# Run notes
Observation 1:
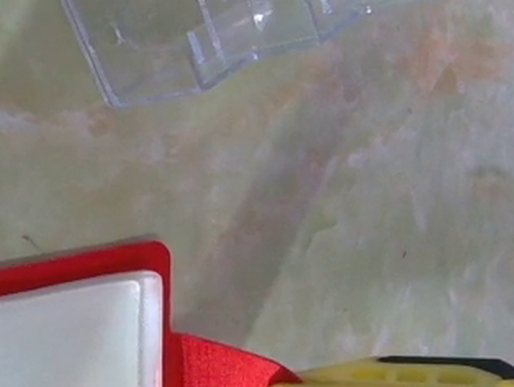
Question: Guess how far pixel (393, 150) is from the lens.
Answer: About 32.7 cm from the camera.

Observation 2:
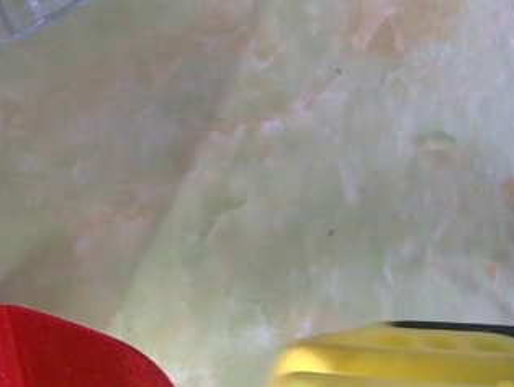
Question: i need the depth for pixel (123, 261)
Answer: Depth: 18.6 cm.

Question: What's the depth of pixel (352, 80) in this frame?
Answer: Its depth is about 30.7 cm.

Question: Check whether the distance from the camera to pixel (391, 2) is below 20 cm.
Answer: no

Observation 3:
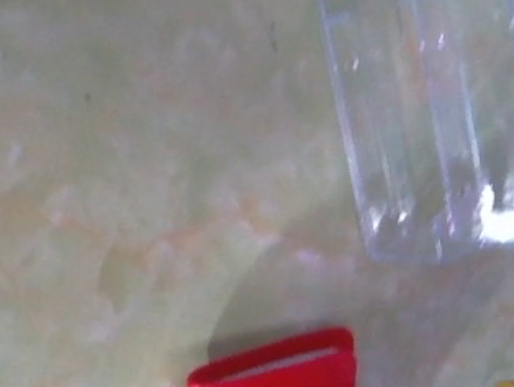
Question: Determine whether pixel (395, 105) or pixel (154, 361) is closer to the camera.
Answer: Pixel (154, 361), by the look of it.

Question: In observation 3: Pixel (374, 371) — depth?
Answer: Somewhere near 28.5 cm.

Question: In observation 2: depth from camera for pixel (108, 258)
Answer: Close to 18.1 cm.

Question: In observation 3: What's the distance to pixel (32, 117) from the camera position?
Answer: Somewhere near 17.8 cm.

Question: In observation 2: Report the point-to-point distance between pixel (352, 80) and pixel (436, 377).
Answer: Roughly 17.6 cm in a straight line.

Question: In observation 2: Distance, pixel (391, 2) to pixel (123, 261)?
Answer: About 22.3 cm.

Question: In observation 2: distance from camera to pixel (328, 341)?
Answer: Approximately 16.5 cm.

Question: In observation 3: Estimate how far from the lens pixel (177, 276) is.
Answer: Looks like 21.5 cm.

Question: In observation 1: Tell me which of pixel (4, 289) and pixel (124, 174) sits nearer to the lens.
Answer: The closer one is pixel (4, 289).

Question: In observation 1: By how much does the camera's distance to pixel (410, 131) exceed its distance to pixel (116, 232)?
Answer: Pixel (410, 131) sits 15.9 cm further back.

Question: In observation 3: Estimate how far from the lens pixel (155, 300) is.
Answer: 21.0 cm.

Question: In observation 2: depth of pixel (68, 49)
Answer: Approximately 16.5 cm.

